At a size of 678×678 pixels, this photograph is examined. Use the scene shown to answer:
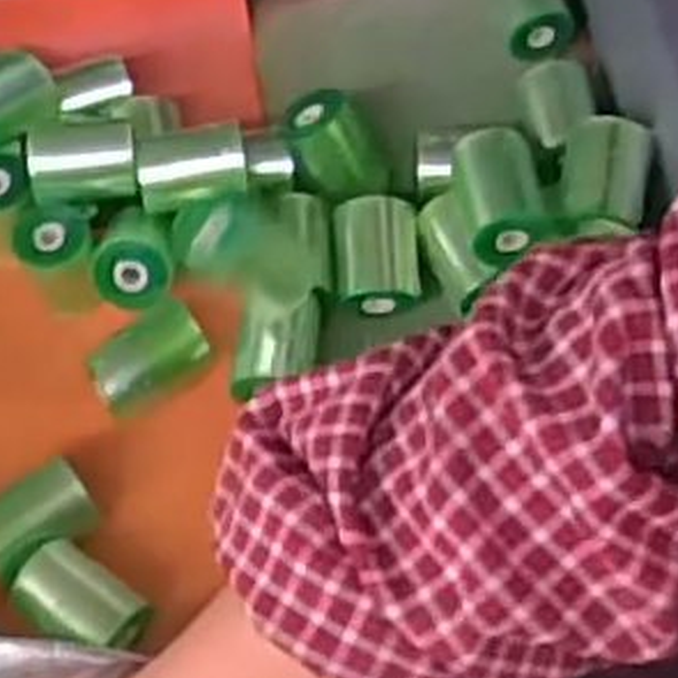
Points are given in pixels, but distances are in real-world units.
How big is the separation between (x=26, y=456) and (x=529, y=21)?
56.2cm

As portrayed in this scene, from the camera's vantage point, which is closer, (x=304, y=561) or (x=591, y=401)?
(x=591, y=401)

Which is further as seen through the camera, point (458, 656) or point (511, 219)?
point (511, 219)

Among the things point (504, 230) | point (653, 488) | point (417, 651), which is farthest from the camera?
point (504, 230)

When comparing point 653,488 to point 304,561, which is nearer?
point 653,488

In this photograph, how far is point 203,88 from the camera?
124.1 cm

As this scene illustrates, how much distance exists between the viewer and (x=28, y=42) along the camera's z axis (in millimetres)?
1212

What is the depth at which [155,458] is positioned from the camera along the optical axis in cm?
98.7

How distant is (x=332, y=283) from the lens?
1.069 metres

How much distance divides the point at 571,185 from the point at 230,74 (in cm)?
38.8

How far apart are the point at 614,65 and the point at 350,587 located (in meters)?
0.802

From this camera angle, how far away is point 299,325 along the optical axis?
100.3cm

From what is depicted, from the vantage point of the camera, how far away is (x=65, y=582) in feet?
2.983

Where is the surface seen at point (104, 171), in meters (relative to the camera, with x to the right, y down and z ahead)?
(-0.187, -0.134, 1.051)

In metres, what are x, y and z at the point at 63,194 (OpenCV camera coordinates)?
(-0.220, -0.115, 1.050)

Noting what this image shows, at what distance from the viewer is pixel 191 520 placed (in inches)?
38.16

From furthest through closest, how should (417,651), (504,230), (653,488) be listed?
(504,230)
(417,651)
(653,488)

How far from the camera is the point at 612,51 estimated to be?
1.084 meters

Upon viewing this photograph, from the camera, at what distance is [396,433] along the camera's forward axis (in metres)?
0.380

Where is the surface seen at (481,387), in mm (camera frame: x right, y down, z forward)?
(38, 13, 356)

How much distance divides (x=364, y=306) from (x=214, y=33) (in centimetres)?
33.1

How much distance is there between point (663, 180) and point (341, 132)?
0.819 ft

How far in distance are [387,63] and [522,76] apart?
13.5cm
